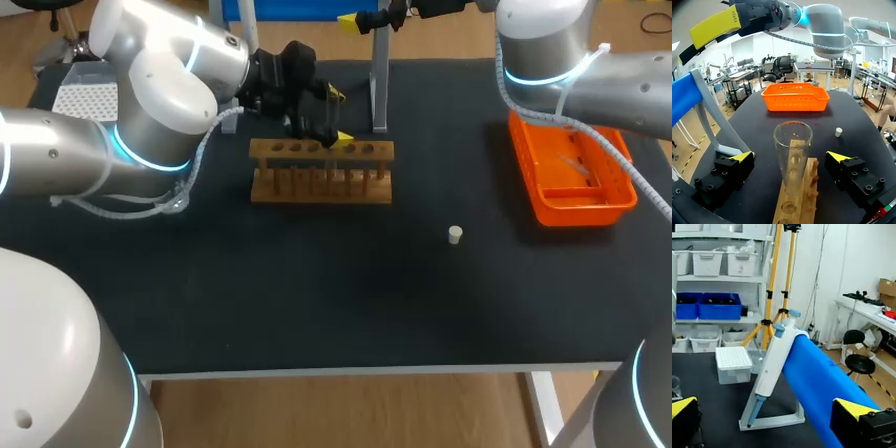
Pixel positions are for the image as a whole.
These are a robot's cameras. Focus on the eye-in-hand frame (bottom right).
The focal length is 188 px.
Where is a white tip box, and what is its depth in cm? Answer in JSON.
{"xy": [734, 364], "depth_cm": 55.9}
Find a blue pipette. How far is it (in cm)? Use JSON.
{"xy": [777, 360], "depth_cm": 28.0}
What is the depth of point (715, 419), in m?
0.424
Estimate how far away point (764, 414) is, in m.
0.463
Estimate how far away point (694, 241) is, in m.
1.840
